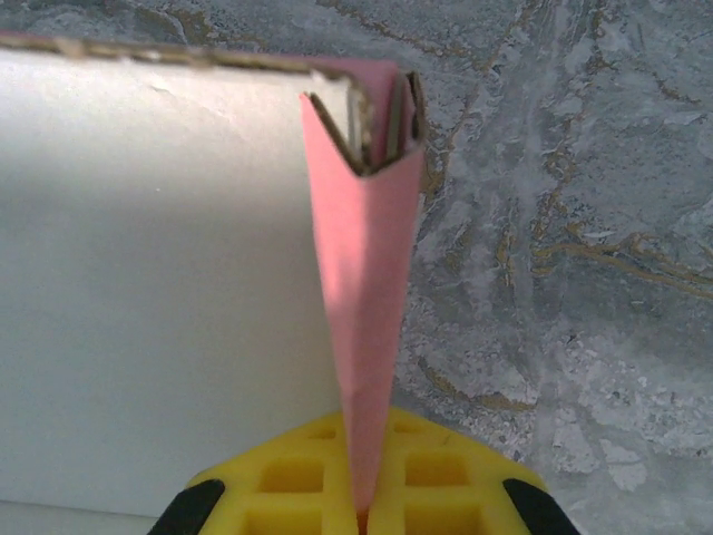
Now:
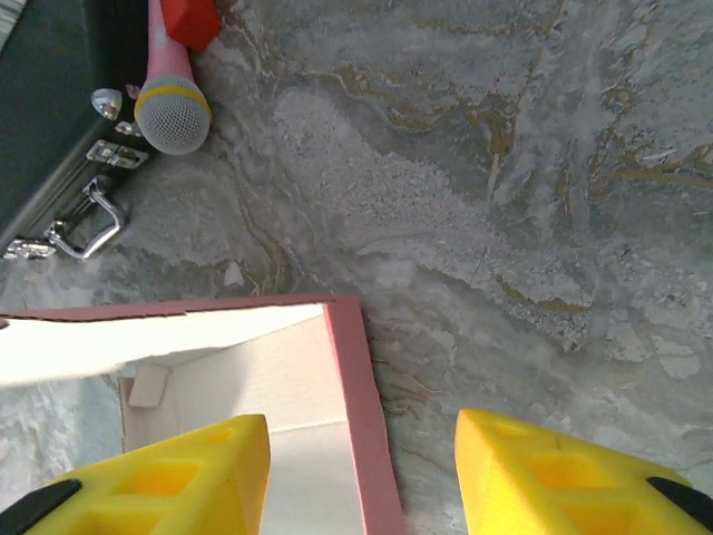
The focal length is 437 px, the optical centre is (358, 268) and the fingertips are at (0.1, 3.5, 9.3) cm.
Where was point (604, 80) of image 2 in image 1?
[544, 142]
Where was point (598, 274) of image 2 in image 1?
[544, 363]
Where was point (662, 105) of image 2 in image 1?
[599, 183]
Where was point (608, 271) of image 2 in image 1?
[554, 360]
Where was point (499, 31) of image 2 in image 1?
[429, 49]
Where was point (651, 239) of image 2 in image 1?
[595, 325]
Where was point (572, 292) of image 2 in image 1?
[514, 384]
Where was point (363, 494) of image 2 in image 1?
out of view
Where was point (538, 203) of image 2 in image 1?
[474, 266]
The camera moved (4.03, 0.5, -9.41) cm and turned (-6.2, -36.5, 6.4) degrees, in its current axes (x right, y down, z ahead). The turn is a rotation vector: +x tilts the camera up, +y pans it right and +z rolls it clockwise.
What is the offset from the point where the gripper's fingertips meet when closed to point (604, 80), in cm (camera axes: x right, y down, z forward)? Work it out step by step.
Match in image 1: (544, 142)
Lens distortion: small
Without the rotation = (544, 142) rotated by (6.2, 36.5, -6.4) degrees = (1096, -107)
Disparity in x = 1096 - 604 = 492 px
Pixels from centre = 1096 - 358 = 738 px
Depth = (focal length * move right - pixels from centre * move ahead) / disparity = (437 * 4.03 - 738 * (-9.41)) / 492 = (1761.11 - (-6944.58)) / 492 = 8705.69 / 492 = 17.7 cm
Right of the camera ~ 10.1 cm
Down from the camera ~ -7.7 cm
From the fingertips = (right, down, depth) - fingertips = (10.1, -7.7, 17.7) - (0.1, 3.5, 9.3) = (10.0, -11.2, 8.4) cm
Would closing now pinch that exact spot? no
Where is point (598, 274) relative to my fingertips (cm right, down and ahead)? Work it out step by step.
Match in image 1: (544, 363)
Lens distortion: small
Without the rotation = (544, 363) rotated by (6.2, 36.5, -6.4) degrees = (1106, 307)
Disparity in x = 1106 - 598 = 508 px
Pixels from centre = 1106 - 358 = 748 px
Depth = (focal length * move right - pixels from centre * move ahead) / disparity = (437 * 4.03 - 748 * (-9.41)) / 508 = (1761.11 - (-7038.68)) / 508 = 8799.79 / 508 = 17.3 cm
Right of the camera = (x - centre x) * depth / focal length = (598 - 358) * 17.3 / 437 = 9.5 cm
Down from the camera = (y - centre y) * depth / focal length = (274 - 268) * 17.3 / 437 = 0.2 cm
From the fingertips = (right, down, depth) - fingertips = (9.5, 0.2, 17.3) - (0.1, 3.5, 9.3) = (9.4, -3.3, 8.0) cm
Would closing now pinch that exact spot? no
